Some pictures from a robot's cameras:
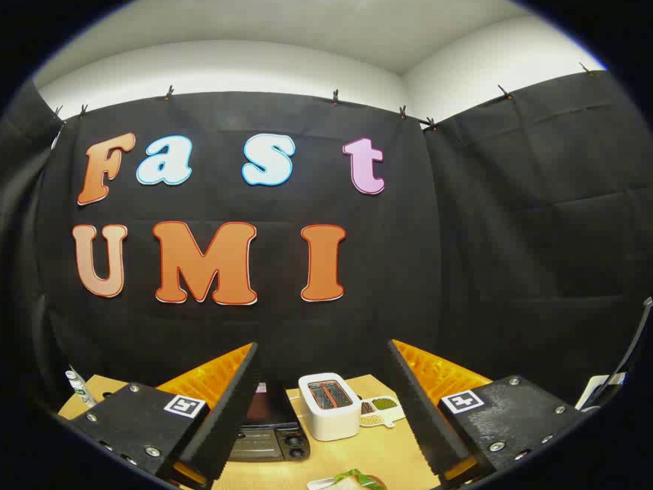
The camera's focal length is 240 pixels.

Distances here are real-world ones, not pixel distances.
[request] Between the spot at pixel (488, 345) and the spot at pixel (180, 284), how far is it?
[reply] 112.5 centimetres
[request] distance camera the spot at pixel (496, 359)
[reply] 65.4 centimetres
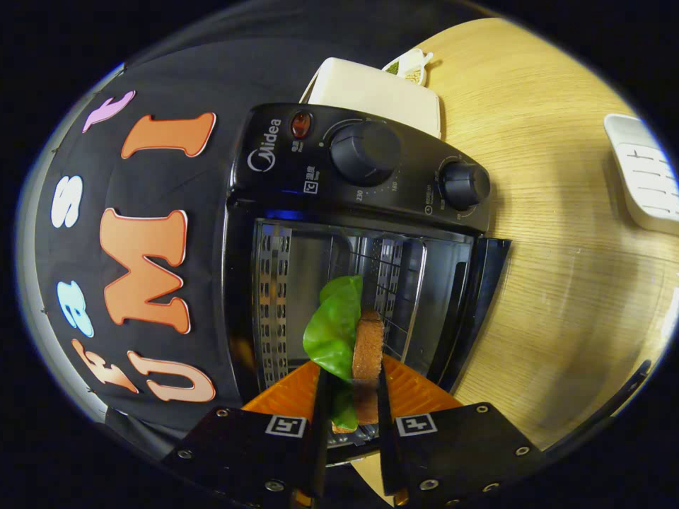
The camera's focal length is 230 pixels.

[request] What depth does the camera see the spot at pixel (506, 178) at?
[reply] 14.9 centimetres
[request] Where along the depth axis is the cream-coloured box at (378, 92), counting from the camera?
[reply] 16.9 centimetres
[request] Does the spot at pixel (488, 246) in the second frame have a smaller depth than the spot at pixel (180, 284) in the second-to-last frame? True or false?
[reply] true
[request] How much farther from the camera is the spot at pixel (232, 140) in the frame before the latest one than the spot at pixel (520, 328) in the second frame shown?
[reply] 64.7 centimetres
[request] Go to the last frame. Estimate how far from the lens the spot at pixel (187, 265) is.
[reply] 48.1 centimetres
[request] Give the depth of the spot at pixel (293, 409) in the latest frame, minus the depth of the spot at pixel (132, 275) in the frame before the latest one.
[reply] -54.8 centimetres
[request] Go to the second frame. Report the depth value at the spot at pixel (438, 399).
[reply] 7.4 centimetres
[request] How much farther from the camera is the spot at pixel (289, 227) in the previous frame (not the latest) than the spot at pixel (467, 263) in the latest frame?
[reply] 64.9 centimetres
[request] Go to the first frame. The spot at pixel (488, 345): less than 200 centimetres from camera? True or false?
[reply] true
